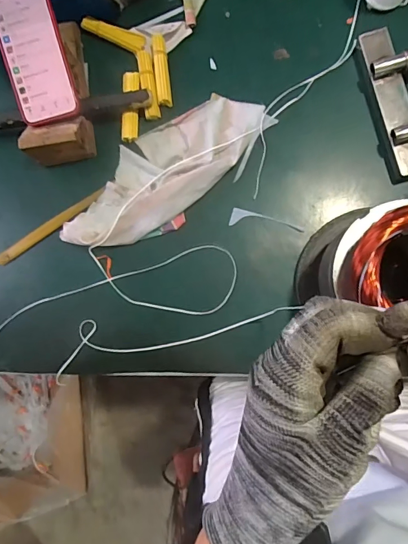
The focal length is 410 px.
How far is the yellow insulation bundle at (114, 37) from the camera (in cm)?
59.4
